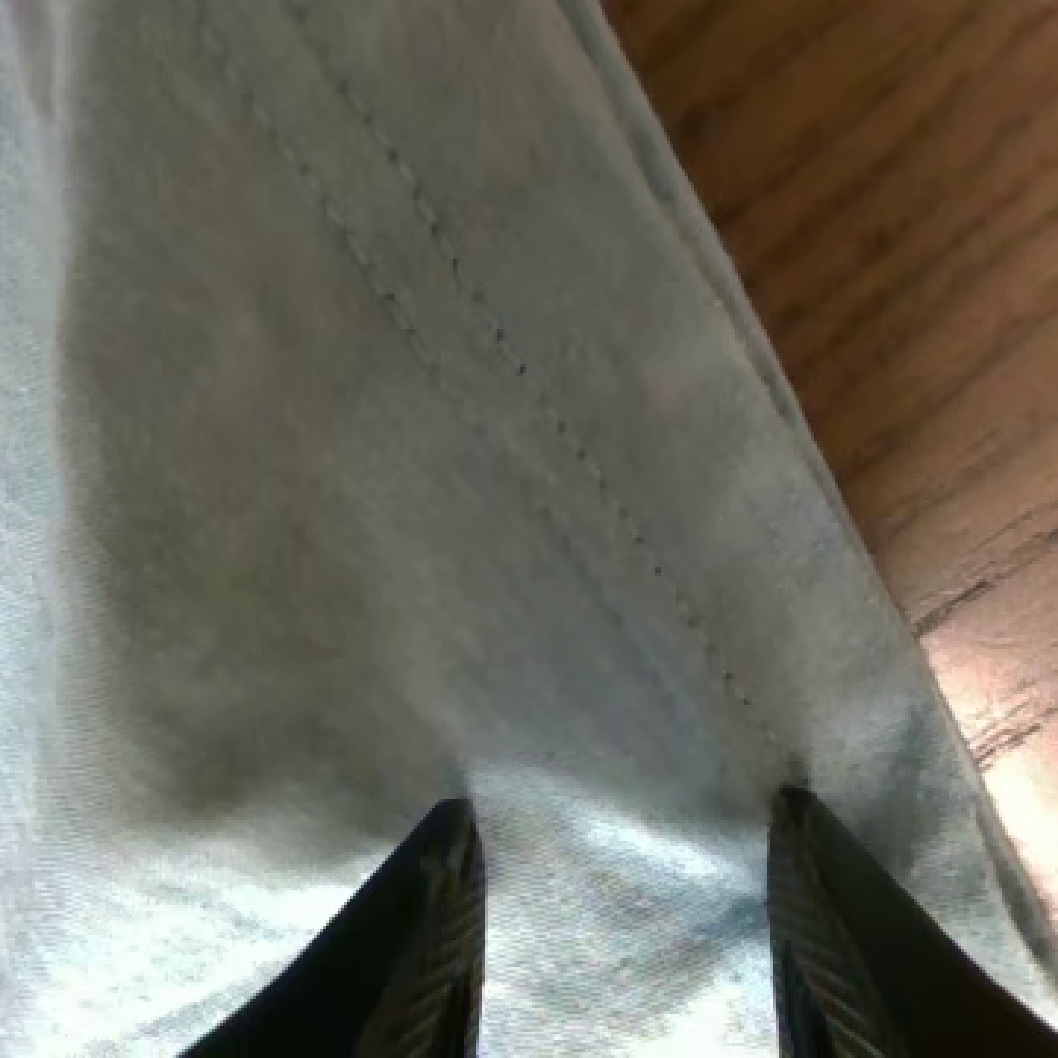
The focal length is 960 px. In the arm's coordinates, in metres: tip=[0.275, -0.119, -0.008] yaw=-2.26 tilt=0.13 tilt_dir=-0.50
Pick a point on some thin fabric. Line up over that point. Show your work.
Thin fabric: at (265, 512)
Going straight down, the gripper lands at: (619, 847)
Offset right in the image ≈ -0.033 m
Offset up in the image ≈ 0.036 m
Image right, in the arm's axes = (cos(yaw), sin(yaw)) = (cos(-2.26), sin(-2.26)) = (-0.636, -0.772)
Image up, in the arm's axes = (-sin(yaw), cos(yaw)) = (0.772, -0.636)
Move = offset right × image right + offset up × image up = -0.033 × (-0.636, -0.772) + 0.036 × (0.772, -0.636) = (0.049, 0.003) m
Goal = tip + move = (0.275, -0.119) + (0.049, 0.003) = (0.324, -0.116) m
Distance to move = √(0.049² + 0.003²) = 0.049 m
Lined up already (within 0.02 m)? 0.049 ≥ 0.02, so no
